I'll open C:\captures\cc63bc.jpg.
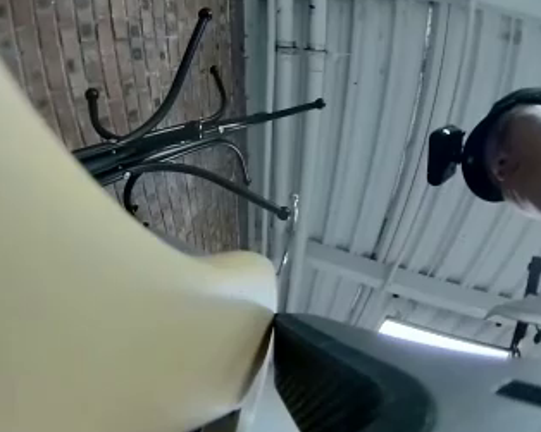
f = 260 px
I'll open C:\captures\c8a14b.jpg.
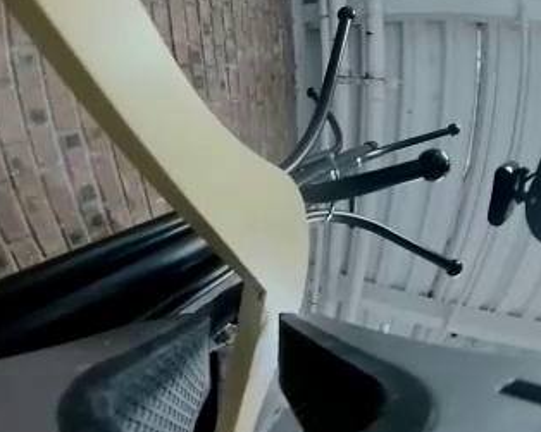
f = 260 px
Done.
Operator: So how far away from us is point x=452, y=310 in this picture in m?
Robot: Depth: 1.65 m.
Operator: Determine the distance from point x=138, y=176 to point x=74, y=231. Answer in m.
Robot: It's about 0.21 m.
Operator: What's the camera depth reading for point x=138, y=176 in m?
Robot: Approximately 0.62 m.
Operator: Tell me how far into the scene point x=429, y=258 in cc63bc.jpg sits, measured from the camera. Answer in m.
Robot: That's 1.90 m.
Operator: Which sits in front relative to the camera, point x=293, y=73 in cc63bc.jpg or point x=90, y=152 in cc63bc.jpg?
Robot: That's point x=90, y=152 in cc63bc.jpg.
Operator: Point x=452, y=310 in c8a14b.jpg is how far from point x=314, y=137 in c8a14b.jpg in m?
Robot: The distance is about 2.02 m.
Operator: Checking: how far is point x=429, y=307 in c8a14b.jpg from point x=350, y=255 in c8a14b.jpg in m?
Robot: My estimate is 0.79 m.
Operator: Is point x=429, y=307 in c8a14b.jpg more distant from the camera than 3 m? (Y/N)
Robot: N.
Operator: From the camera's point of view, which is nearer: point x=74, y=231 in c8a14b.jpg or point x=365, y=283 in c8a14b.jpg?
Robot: Looks like point x=74, y=231 in c8a14b.jpg.
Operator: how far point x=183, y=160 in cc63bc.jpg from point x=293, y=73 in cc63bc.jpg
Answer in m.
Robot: 0.76 m or so.
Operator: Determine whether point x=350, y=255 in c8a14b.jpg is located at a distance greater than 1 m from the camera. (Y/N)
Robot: Y.
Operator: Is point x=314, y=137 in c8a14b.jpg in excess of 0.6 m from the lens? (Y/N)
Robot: N.
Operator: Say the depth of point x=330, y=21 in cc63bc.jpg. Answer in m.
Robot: Roughly 1.32 m from the viewpoint.
